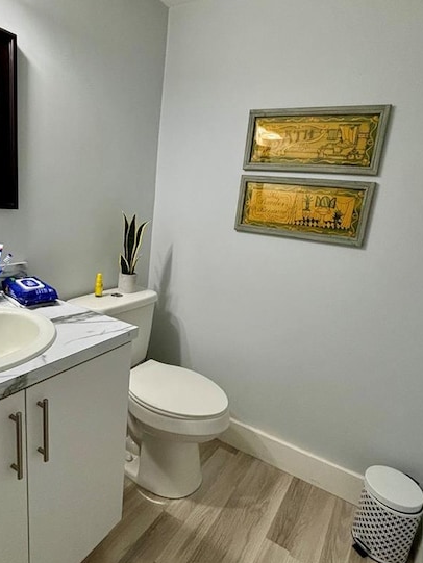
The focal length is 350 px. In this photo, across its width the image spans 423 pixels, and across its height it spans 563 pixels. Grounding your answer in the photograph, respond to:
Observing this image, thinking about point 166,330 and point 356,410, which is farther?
point 166,330

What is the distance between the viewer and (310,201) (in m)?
1.52

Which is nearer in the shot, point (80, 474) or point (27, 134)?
point (80, 474)

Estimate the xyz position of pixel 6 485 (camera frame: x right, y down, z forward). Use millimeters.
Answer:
(-472, 470, 764)

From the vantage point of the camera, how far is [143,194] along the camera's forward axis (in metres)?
1.80

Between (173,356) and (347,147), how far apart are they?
135 cm

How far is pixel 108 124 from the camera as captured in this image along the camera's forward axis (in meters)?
1.52

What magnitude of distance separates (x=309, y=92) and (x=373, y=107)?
0.26 m

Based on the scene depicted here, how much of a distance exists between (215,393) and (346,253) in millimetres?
803

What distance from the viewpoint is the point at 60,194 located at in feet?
4.54

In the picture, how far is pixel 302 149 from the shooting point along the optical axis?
1.50m

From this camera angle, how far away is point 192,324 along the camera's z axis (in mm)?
1899

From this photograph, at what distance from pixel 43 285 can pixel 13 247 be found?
20 cm

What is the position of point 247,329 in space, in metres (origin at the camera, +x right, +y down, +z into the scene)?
(0.17, 0.24, 1.75)

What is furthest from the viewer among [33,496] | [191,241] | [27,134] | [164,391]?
[191,241]

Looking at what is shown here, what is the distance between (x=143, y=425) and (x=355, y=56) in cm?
165

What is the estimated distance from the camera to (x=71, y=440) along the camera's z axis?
0.92 metres

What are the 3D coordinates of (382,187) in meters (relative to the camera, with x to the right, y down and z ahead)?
(0.65, -0.36, 1.39)

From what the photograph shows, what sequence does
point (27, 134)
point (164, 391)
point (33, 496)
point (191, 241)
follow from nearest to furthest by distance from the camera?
point (33, 496) < point (27, 134) < point (164, 391) < point (191, 241)

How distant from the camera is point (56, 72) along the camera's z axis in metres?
1.27

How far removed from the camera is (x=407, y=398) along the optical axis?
1.45 m

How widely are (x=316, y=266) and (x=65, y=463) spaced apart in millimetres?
1196

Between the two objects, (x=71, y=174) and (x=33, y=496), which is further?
(x=71, y=174)
